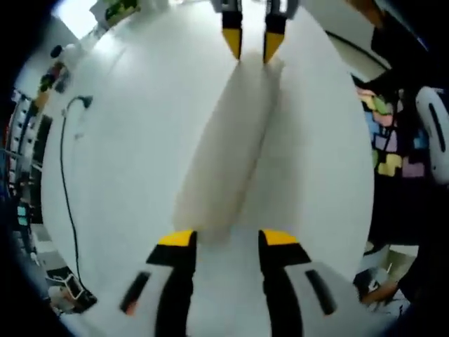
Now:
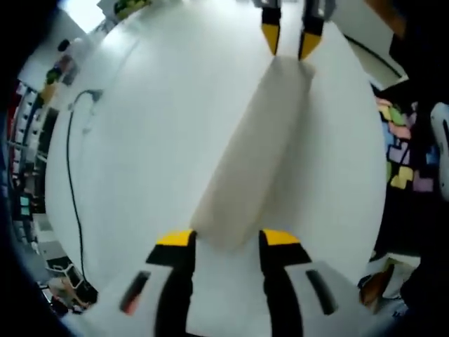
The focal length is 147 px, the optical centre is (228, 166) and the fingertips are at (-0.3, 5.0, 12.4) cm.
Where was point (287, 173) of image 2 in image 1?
[264, 169]
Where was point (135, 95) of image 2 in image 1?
[122, 100]
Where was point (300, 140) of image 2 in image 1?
[275, 136]
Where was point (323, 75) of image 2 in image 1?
[299, 71]
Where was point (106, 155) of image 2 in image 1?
[97, 159]
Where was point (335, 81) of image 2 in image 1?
[311, 76]
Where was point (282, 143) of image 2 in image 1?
[250, 143]
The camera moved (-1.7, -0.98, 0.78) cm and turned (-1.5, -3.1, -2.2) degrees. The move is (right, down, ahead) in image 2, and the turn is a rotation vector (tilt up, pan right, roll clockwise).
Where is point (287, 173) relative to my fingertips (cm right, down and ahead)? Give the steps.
Match in image 1: (264, 169)
Lens distortion: too large to triangulate
Depth by eye: about 14.7 cm
Right of the camera: about 6.2 cm
Down from the camera: about 0.8 cm
From the fingertips = (right, down, depth) - fingertips = (6.2, 0.8, 14.7) - (-0.3, 5.0, 12.4) = (6.5, -4.2, 2.3) cm
Between the fingers? no
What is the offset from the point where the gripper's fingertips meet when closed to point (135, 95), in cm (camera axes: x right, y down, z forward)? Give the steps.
Match in image 1: (122, 100)
Lens distortion: too large to triangulate
Depth by eye: about 19.6 cm
Right of the camera: about -16.2 cm
Down from the camera: about -12.3 cm
From the fingertips = (right, down, depth) - fingertips = (-16.2, -12.3, 19.6) - (-0.3, 5.0, 12.4) = (-15.9, -17.3, 7.2) cm
Between the fingers? no
